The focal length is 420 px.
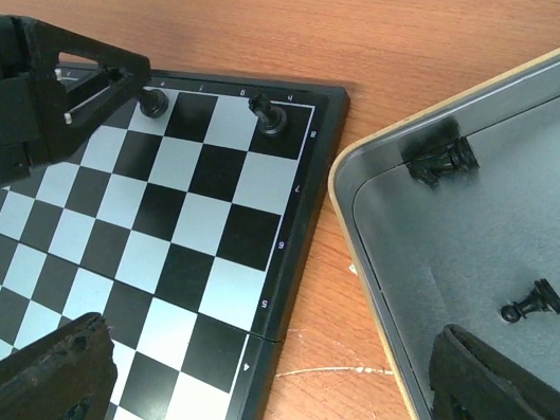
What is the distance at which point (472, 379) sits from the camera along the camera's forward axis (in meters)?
0.077

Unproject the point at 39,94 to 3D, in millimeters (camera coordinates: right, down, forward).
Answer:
(-107, -51, 178)

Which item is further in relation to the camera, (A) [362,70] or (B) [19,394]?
(A) [362,70]

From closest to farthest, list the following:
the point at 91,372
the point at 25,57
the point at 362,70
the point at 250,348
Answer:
the point at 91,372 < the point at 25,57 < the point at 250,348 < the point at 362,70

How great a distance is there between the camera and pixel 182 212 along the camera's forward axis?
0.247 meters

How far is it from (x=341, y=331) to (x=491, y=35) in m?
0.178

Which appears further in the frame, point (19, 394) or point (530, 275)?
point (530, 275)

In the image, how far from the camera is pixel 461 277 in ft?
0.661

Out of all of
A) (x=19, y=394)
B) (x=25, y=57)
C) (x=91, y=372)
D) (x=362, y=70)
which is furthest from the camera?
(x=362, y=70)

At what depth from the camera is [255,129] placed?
242 mm

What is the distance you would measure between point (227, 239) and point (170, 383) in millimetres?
84

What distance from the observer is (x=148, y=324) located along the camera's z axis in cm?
23.9

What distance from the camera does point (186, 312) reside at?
23.2cm

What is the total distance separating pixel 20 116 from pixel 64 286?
0.137 m

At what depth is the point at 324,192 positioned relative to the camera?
232 millimetres

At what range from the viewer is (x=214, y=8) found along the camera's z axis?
0.297 m

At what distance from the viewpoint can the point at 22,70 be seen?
17.6 cm

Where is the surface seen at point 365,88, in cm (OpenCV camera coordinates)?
(5.0, -7.1, 24.1)

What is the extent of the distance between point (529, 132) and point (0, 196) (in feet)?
1.162

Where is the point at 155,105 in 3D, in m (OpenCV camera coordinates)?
(-0.081, -0.068, 0.263)

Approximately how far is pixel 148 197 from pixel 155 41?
132 millimetres

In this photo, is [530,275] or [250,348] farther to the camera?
[250,348]

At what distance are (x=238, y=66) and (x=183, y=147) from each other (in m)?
0.070
